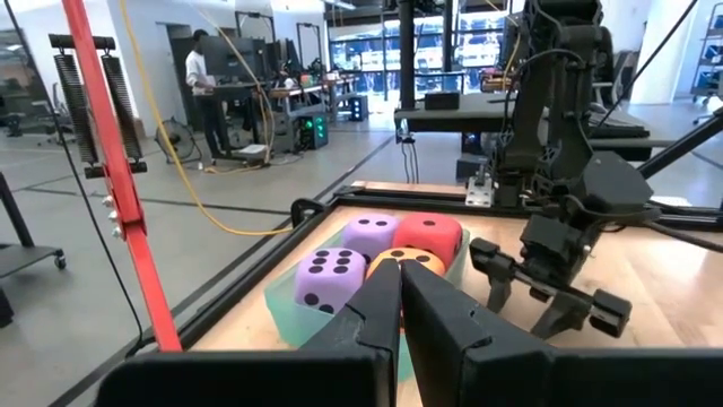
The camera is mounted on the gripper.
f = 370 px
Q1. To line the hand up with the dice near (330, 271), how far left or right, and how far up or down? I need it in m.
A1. 0.049 m left, 0.153 m down.

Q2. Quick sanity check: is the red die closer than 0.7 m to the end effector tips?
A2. Yes.

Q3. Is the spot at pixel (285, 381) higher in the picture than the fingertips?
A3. No.

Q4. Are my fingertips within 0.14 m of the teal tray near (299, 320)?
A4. No.

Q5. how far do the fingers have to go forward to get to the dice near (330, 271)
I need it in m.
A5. About 0.264 m.

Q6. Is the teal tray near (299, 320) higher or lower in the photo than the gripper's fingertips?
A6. Lower.

